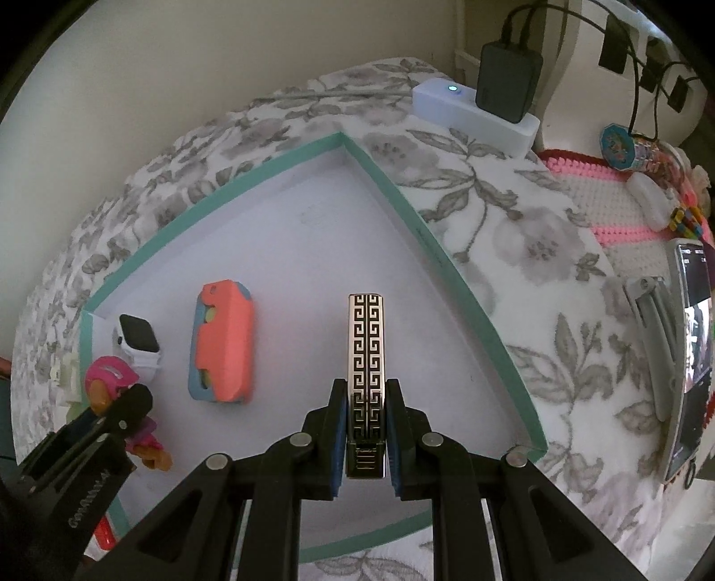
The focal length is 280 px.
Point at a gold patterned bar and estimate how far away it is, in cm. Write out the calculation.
Pixel: (366, 355)
Opposite edges: (348, 385), (384, 386)
Size in the image = √((384 - 348)² + (386 - 385)²) = 36 px
Actual size ≈ 1.5 cm
Distance = focal length × actual size / size in the image = 280 × 1.5 / 36 = 11.7 cm
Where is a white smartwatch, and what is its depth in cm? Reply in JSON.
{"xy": [132, 338], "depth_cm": 14.1}
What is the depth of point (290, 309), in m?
0.159
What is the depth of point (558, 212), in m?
0.159
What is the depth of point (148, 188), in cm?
25.1
